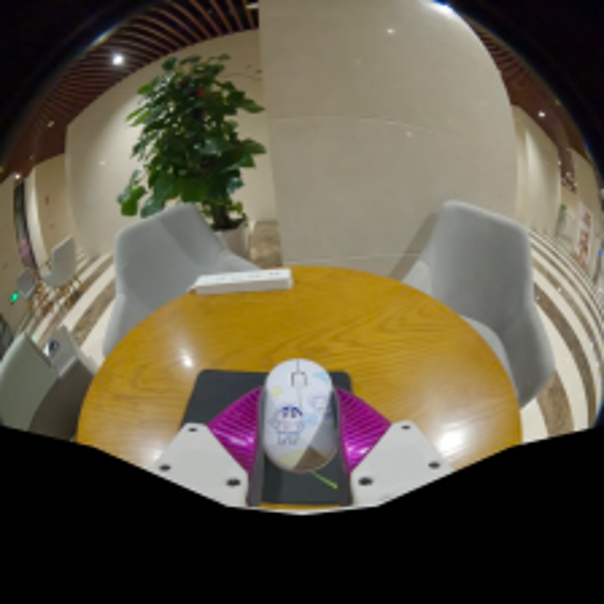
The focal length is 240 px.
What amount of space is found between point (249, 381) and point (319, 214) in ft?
2.518

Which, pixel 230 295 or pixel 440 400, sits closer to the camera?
pixel 440 400

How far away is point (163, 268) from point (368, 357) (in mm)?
994

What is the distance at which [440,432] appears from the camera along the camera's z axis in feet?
0.787

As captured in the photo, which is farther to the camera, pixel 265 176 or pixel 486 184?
pixel 265 176

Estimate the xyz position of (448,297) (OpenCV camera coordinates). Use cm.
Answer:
(63.6, -1.4, 88.4)

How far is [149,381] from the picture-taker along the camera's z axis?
339 mm

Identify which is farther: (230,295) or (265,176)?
(265,176)

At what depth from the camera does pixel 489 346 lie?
342 mm

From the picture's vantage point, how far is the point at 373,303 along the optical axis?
47.6 centimetres

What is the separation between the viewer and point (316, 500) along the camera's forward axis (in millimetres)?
193

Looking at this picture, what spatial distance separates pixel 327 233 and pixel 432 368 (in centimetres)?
76.4

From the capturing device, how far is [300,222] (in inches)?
36.87

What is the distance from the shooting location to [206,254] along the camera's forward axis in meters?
1.057

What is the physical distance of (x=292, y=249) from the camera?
100.3 cm

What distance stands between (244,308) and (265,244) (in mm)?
2682

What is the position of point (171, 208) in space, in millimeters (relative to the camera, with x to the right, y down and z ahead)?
(-650, -457, 974)

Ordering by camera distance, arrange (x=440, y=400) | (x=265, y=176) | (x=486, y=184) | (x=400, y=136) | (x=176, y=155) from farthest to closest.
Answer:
1. (x=265, y=176)
2. (x=176, y=155)
3. (x=486, y=184)
4. (x=400, y=136)
5. (x=440, y=400)

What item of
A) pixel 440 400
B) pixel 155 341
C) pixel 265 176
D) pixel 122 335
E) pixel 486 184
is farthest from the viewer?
pixel 265 176

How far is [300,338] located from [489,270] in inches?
35.43

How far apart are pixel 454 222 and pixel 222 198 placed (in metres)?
1.189

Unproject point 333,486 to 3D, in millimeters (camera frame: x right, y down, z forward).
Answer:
(35, 214, 206)

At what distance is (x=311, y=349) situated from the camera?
15.40 inches
